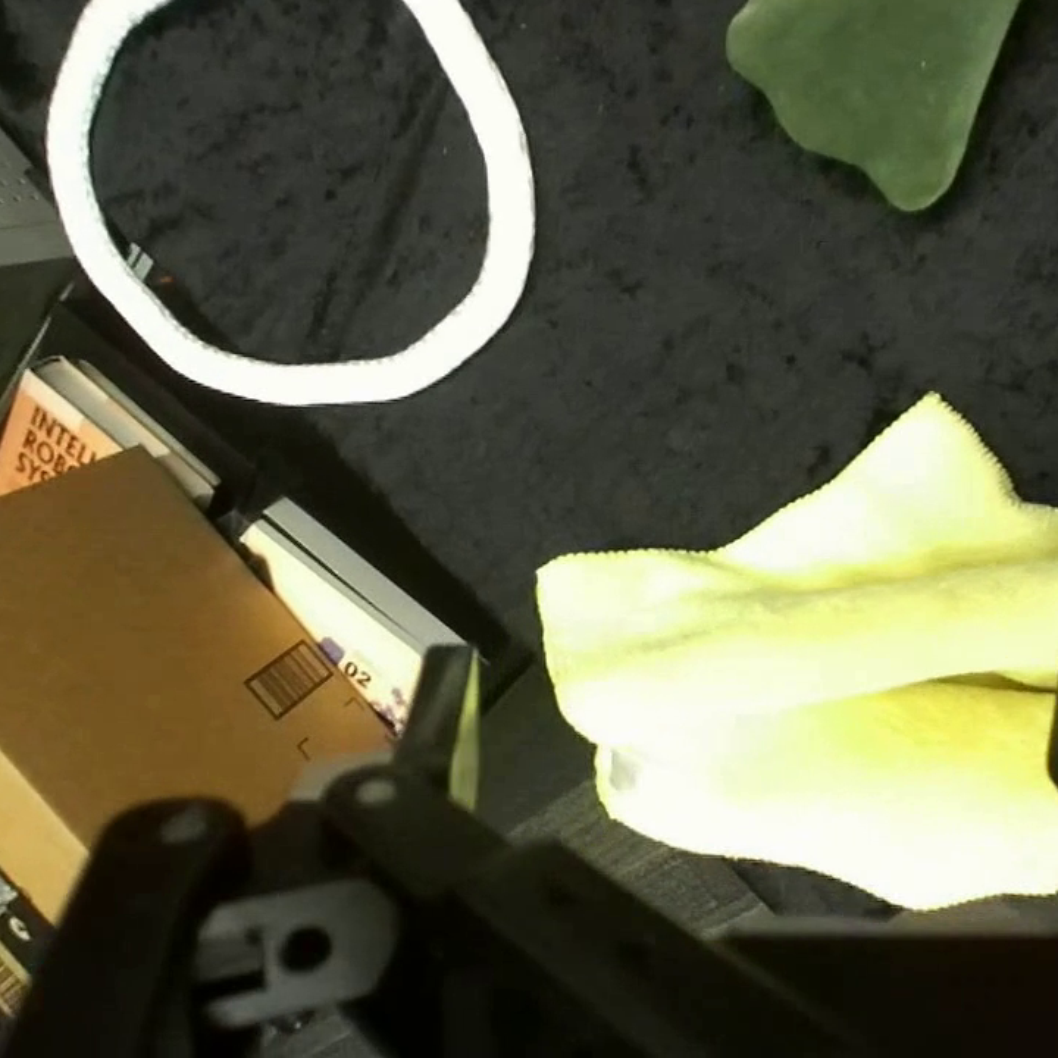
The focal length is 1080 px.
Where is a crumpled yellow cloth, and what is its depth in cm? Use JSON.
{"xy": [914, 632], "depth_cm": 25.7}
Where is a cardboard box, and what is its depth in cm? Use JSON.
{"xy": [106, 632], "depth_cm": 75.7}
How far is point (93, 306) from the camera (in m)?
0.985
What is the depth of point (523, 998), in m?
0.086
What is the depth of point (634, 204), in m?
0.316
